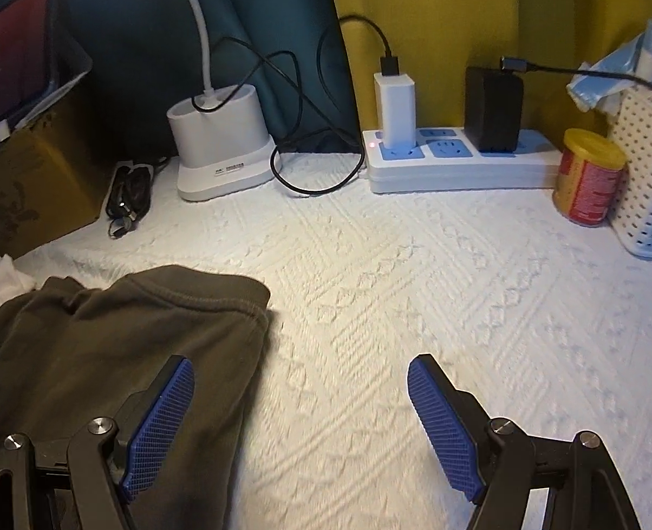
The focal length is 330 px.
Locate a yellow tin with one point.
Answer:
[586, 179]

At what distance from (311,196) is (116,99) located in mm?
259

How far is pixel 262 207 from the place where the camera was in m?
0.27

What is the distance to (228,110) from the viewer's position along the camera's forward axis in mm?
275

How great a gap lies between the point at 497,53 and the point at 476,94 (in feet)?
0.15

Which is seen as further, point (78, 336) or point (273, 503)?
point (78, 336)

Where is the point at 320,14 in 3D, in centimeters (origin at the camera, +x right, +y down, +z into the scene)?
(-0.1, -21.5, 22.7)

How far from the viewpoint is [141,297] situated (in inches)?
6.82

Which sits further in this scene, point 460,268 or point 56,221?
point 56,221

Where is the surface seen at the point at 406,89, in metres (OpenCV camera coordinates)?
(0.063, -0.132, 0.223)

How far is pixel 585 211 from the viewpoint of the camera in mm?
202

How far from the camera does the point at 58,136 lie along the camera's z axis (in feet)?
0.73

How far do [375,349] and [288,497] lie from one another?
86 millimetres

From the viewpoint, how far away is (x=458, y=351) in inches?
6.36

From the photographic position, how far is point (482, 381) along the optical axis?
147 millimetres

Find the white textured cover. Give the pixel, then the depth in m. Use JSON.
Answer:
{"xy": [413, 320], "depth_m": 0.179}

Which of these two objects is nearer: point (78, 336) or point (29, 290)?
point (78, 336)

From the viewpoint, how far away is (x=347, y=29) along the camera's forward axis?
0.740 ft

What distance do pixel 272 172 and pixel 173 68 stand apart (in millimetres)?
155
